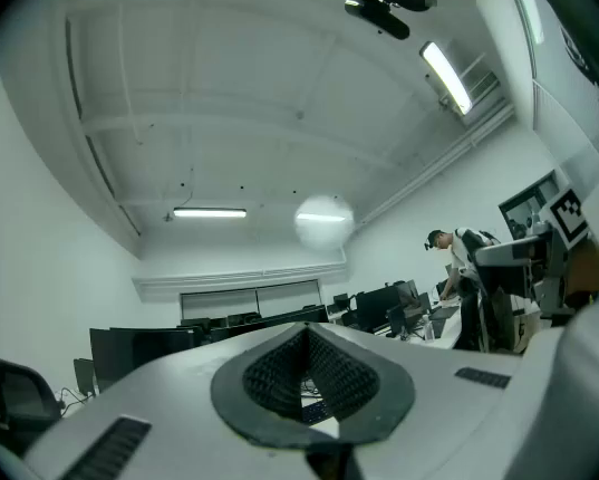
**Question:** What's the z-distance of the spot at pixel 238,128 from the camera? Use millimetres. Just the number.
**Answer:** 1849

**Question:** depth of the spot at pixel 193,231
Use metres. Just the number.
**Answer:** 3.632

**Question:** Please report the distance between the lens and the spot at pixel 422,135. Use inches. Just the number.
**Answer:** 96.1

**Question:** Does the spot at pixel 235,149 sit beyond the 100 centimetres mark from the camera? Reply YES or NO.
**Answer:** YES

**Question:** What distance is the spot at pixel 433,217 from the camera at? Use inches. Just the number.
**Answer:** 111.8

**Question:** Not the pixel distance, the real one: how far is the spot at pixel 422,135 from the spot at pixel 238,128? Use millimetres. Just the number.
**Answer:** 3211

